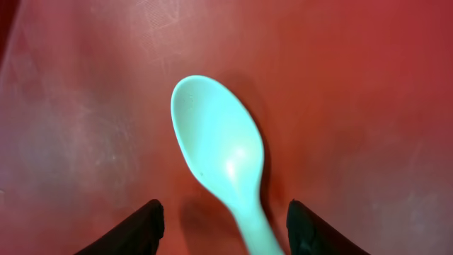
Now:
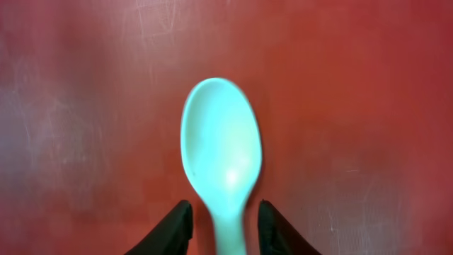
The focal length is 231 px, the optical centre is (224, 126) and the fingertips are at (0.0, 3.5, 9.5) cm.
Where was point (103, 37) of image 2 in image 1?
[114, 38]
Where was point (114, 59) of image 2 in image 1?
[127, 58]
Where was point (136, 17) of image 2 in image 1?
[143, 12]
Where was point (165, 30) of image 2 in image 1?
[170, 21]
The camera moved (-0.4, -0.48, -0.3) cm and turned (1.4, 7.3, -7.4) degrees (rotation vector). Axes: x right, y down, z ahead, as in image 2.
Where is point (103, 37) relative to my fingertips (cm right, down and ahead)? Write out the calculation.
Same point in image 1: (114, 38)
Lens distortion: small, but the point shifts too little to triangulate reliably
Depth ≈ 10.4 cm
Right of the camera = (x − centre x) × depth ÷ focal length = (103 − 224) × 10.4 ÷ 231 = -5.4 cm
Down from the camera = (y − centre y) × depth ÷ focal length = (37 − 126) × 10.4 ÷ 231 = -4.0 cm
From the fingertips = (right, down, depth) − fingertips = (-5.4, -4.0, 10.4) − (0.0, 3.5, 9.5) = (-5.4, -7.5, 0.9) cm
Between the fingers? no
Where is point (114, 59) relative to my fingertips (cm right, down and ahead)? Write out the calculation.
Same point in image 1: (127, 58)
Lens distortion: small
Corrected for the turn = (127, 58) rotated by (-1.4, -7.3, 7.4) degrees = (101, 46)
Parallax in x = 101 − 114 = -13 px
Pixels from centre = 101 − 224 = -123 px
Depth = (focal length × move right − pixels from centre × move ahead) ÷ parallax = (231 × (-0.4) − (-123) × (-0.3)) ÷ (-13) = (-92.4 − 36.9) ÷ (-13) = -129.3 ÷ (-13) = 9.9 cm
Right of the camera = (x − centre x) × depth ÷ focal length = (114 − 224) × 9.9 ÷ 231 = -4.7 cm
Down from the camera = (y − centre y) × depth ÷ focal length = (59 − 126) × 9.9 ÷ 231 = -2.9 cm
From the fingertips = (right, down, depth) − fingertips = (-4.7, -2.9, 9.9) − (0.0, 3.5, 9.5) = (-4.7, -6.4, 0.4) cm
Between the fingers? no
